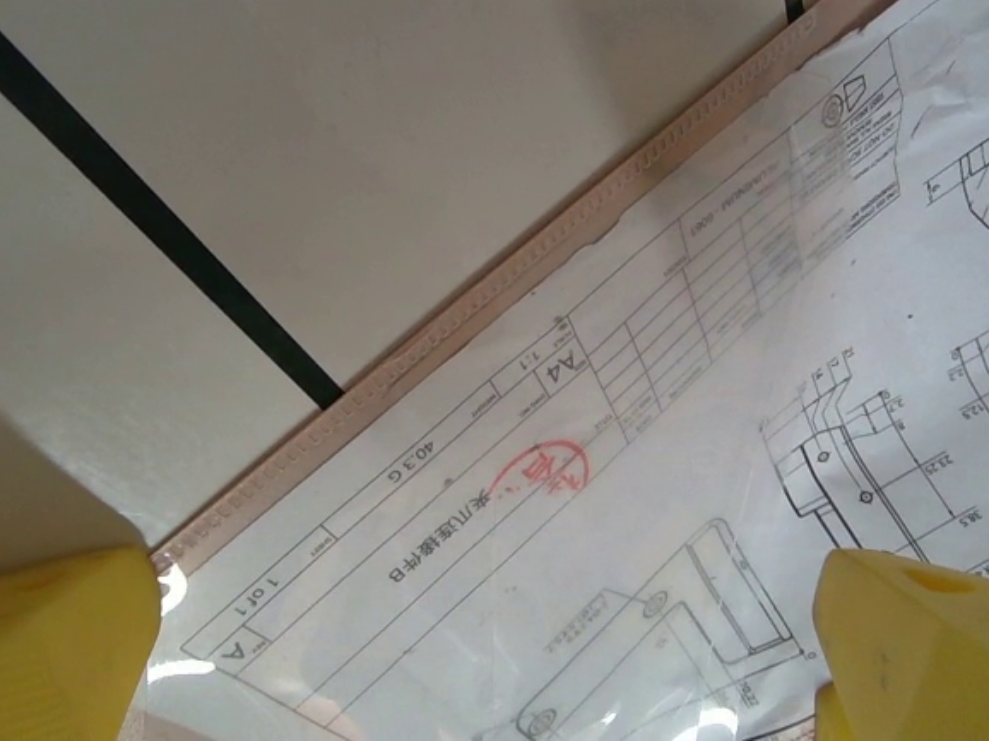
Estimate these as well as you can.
With 1.9 cm more along my pointing direction, would I still be short of the red stamp?
A) Yes
B) No
=> A
Along the approach direction, how far must the gripper still advance to reach the curled sheet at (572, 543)?
A) 3.9 cm
B) 5.8 cm
=> A
Is the tool tip left of the curled sheet?
A) Yes
B) No
=> A
